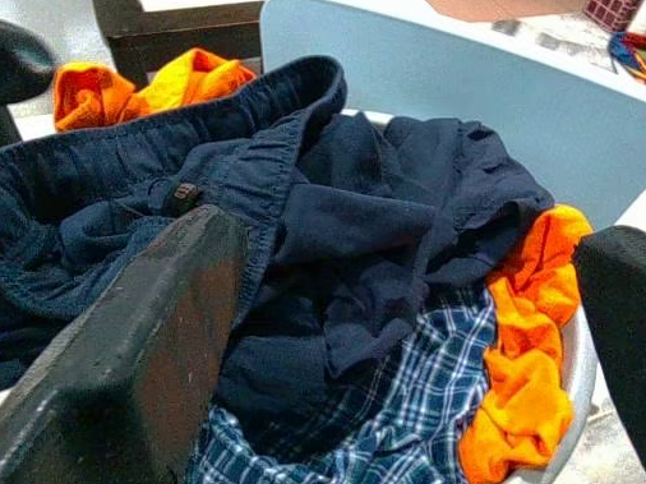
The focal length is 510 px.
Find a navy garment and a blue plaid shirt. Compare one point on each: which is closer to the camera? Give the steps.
Navy garment: pixel (367, 217), depth ≈ 28.0 cm
Blue plaid shirt: pixel (392, 471), depth ≈ 23.9 cm
Comparison: 23.9 < 28.0
Closer: blue plaid shirt
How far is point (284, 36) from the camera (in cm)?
48.3
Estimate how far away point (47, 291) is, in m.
0.238
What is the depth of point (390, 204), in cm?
28.1
